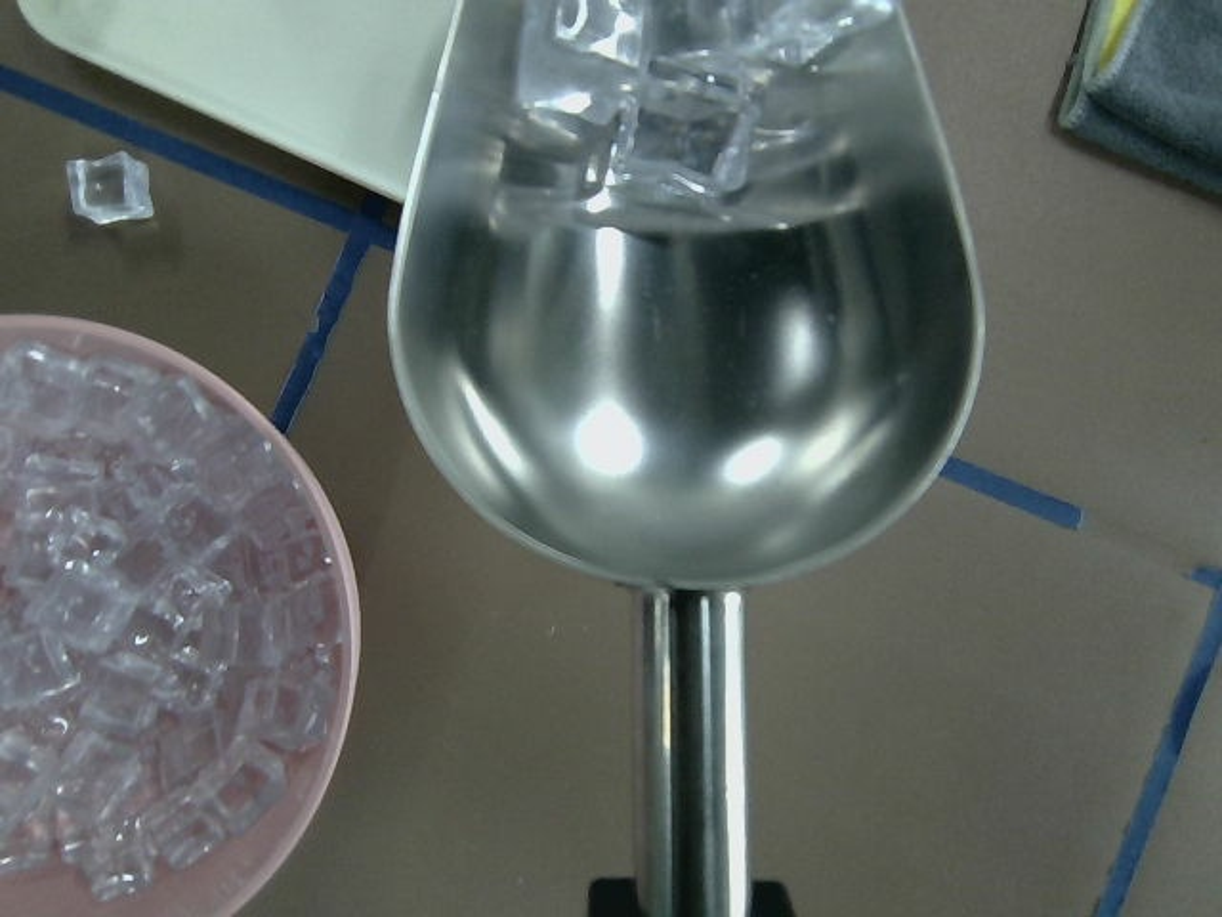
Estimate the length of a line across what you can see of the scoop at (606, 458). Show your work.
Actual size ≈ 7.8 cm
Edge pixels: (427, 453), (939, 469)
Size in pixels = √((939 - 427)² + (469 - 453)²) = 512 px
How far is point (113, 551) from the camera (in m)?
0.303
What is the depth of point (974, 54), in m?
0.377
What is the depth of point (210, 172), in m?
0.363
